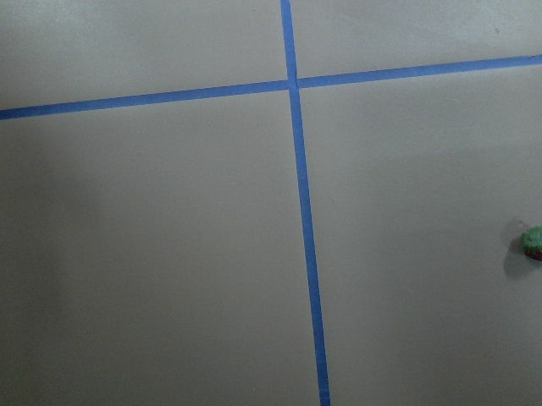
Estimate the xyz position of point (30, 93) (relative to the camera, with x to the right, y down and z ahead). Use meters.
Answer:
(-0.239, -0.111, 0.390)

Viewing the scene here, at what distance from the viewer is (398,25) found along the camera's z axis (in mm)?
386

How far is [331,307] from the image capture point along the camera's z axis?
15.00 inches

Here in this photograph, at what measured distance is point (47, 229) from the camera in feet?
1.269

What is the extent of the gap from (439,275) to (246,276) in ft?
0.609

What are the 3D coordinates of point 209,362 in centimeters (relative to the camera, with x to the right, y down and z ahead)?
(-6.0, 15.2, 38.2)

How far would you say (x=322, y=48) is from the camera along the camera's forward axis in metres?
0.386

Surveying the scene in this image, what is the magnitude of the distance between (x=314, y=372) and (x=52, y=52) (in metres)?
0.408

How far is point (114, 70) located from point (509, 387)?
1.618 ft

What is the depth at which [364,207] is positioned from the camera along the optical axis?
0.382 meters

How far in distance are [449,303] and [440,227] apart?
0.073 m

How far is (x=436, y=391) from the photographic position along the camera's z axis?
378 millimetres

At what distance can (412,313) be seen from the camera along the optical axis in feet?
1.245

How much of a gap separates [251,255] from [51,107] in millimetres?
246

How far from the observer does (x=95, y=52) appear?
0.390 meters

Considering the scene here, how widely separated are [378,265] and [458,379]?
0.439 ft

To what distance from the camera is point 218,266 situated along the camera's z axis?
1.258 feet

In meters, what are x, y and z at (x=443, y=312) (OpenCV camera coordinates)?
(0.165, 0.103, 0.379)
